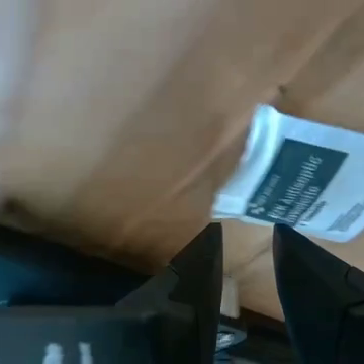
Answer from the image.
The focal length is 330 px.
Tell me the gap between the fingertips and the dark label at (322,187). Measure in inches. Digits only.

1.2

